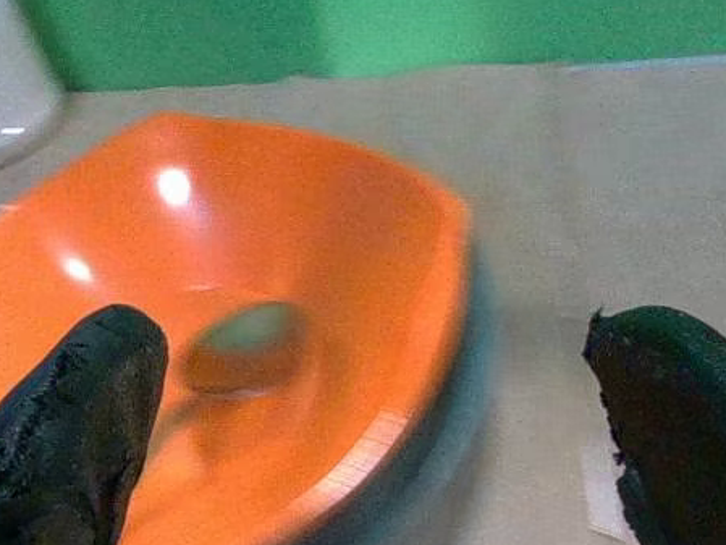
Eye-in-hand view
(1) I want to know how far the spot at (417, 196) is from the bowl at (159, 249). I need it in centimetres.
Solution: Approximately 12 cm
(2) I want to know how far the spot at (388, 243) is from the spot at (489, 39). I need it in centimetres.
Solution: Approximately 21 cm
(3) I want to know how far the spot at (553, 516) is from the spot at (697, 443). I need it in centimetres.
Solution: Approximately 15 cm
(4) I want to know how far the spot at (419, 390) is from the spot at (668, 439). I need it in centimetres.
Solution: Approximately 10 cm
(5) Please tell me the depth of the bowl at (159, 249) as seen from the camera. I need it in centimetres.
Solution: Approximately 27 cm
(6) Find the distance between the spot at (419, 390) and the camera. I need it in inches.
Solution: Approximately 7 in
